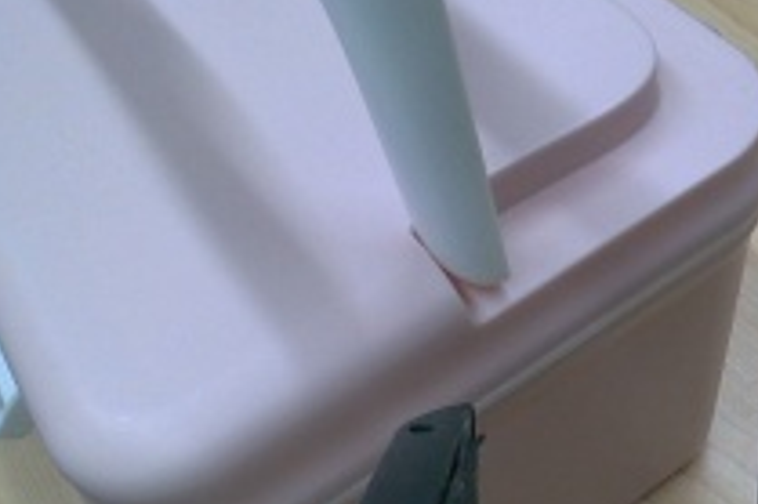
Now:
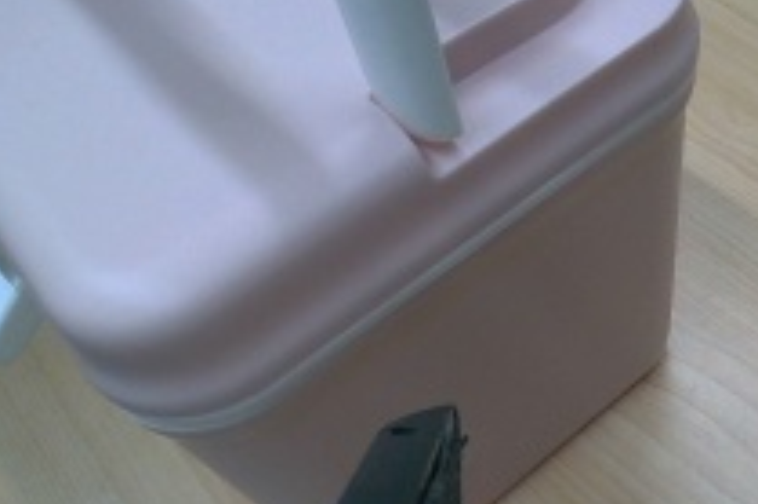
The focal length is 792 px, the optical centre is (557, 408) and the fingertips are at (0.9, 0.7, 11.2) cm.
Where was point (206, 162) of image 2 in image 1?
[230, 295]
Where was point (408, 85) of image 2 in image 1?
[451, 220]
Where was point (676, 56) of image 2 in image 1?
[748, 187]
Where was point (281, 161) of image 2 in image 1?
[310, 300]
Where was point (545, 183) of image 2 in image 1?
[594, 319]
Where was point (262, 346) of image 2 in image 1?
[281, 497]
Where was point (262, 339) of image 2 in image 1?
[281, 490]
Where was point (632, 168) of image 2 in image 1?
[689, 298]
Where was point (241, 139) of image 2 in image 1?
[271, 272]
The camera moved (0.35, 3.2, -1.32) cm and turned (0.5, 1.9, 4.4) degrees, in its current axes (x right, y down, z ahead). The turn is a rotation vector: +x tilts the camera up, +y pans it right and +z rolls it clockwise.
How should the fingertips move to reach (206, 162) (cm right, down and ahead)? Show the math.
In image 1: (230, 295)
Lens distortion: small
Without the rotation = (230, 295) rotated by (-0.5, -1.9, -4.4) degrees = (192, 327)
Disparity in y = 327 - 162 = 165 px
Pixels from centre = 327 - 408 = -81 px
Depth = (focal length * move down - pixels from centre * move ahead) / disparity = (792 * 3.2 - (-81) * (-1.32)) / 165 = (2534.4 - 106.92) / 165 = 2427.48 / 165 = 14.7 cm
Right of the camera = (x - centre x) * depth / focal length = (206 - 557) * 14.7 / 792 = -6.5 cm
Down from the camera = (y - centre y) * depth / focal length = (162 - 408) * 14.7 / 792 = -4.6 cm
From the fingertips = (right, down, depth) - fingertips = (-6.5, -4.6, 14.7) - (0.9, 0.7, 11.2) = (-7.4, -5.3, 3.5) cm
Is that point where the fingertips would close? no
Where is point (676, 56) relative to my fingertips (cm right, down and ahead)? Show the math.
In image 1: (748, 187)
Lens distortion: small
Without the rotation = (748, 187) rotated by (-0.5, -1.9, -4.4) degrees = (703, 183)
Disparity in y = 183 - 56 = 127 px
Pixels from centre = 183 - 408 = -225 px
Depth = (focal length * move down - pixels from centre * move ahead) / disparity = (792 * 3.2 - (-225) * (-1.32)) / 127 = (2534.4 - 297) / 127 = 2237.4 / 127 = 17.6 cm
Right of the camera = (x - centre x) * depth / focal length = (676 - 557) * 17.6 / 792 = 2.6 cm
Down from the camera = (y - centre y) * depth / focal length = (56 - 408) * 17.6 / 792 = -7.8 cm
From the fingertips = (right, down, depth) - fingertips = (2.6, -7.8, 17.6) - (0.9, 0.7, 11.2) = (1.7, -8.5, 6.4) cm
Is that point where the fingertips would close? no
